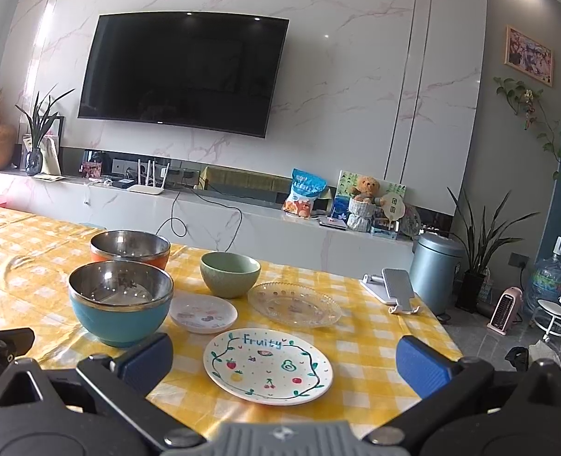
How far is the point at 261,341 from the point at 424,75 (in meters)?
1.859

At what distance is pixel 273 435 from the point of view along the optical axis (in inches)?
2.10

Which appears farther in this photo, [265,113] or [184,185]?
[184,185]

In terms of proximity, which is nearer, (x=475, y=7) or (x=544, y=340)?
(x=544, y=340)

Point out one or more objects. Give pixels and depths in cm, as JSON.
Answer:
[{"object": "Fruity plate", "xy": [268, 368], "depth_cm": 35.6}]

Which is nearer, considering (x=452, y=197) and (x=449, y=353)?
(x=449, y=353)

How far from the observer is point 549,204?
180.6 cm

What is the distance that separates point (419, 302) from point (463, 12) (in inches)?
77.67

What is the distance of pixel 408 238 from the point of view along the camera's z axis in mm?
1789

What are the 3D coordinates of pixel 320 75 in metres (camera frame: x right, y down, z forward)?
(0.211, -0.837, 1.761)

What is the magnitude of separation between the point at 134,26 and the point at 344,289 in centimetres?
191.8

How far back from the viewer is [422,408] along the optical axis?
0.205 ft

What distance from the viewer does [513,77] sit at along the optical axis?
167.2 centimetres

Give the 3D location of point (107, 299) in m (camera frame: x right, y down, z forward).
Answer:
(-0.203, 0.080, 0.363)

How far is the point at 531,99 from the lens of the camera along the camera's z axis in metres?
1.667

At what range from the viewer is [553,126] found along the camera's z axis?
1.698m

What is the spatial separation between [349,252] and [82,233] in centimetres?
129.8

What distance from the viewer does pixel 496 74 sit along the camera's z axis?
168.3 cm
